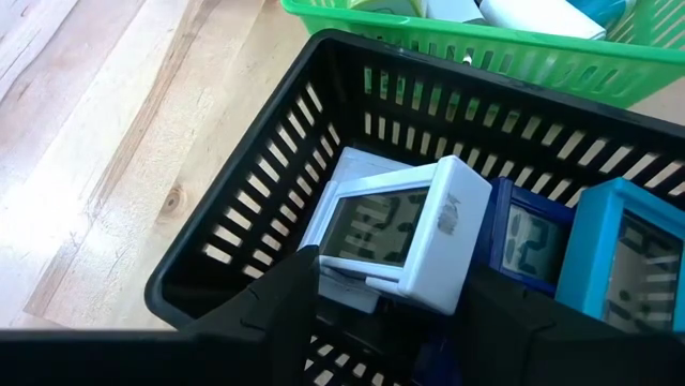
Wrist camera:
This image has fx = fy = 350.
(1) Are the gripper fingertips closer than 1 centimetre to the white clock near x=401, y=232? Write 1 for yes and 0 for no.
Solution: 0
